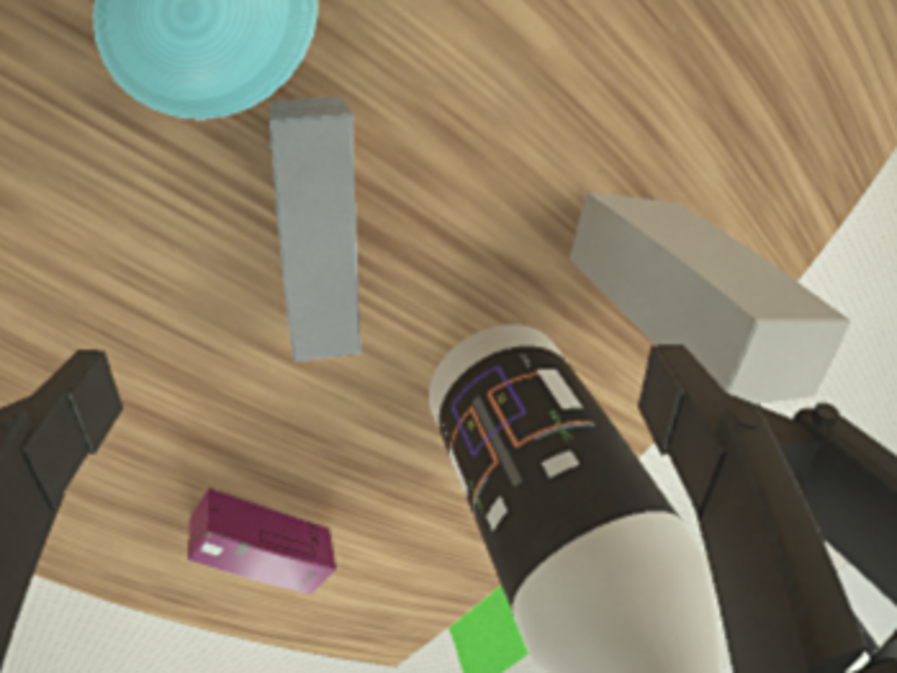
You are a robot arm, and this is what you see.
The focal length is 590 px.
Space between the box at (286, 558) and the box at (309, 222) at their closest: 9.0 cm
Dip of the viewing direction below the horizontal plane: 54°
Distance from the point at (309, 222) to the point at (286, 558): 14.7 cm
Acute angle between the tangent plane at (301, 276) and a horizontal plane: 0°
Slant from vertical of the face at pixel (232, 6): 71°
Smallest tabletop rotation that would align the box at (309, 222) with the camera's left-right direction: 88°
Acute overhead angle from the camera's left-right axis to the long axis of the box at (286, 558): 39°
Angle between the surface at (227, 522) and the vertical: 1°
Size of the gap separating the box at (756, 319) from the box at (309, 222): 8.2 cm
